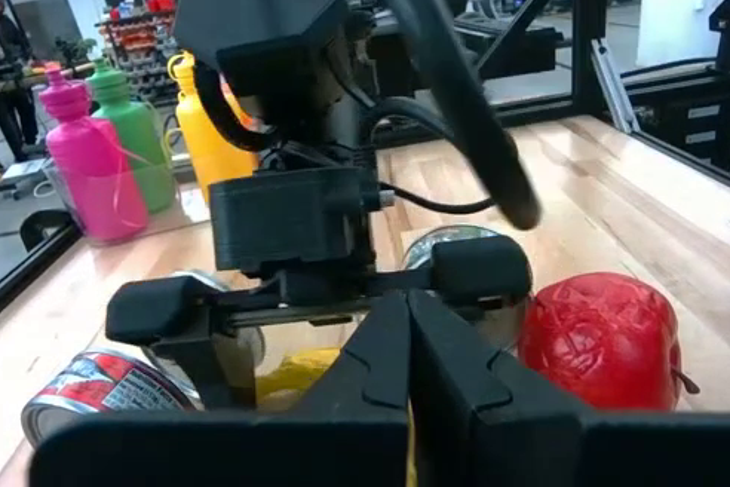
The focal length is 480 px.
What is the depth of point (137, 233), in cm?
58.5
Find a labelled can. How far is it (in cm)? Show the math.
Pixel: (107, 389)
Endpoints: (24, 407), (168, 372)
Apparent size = sqrt((168 - 24)**2 + (407 - 372)**2) = 148 px
Actual size ~ 6.6 cm
Distance = focal length * actual size / apparent size = 480 * 6.6 / 148 = 21.4 cm
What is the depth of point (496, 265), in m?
0.201
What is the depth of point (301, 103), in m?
0.209
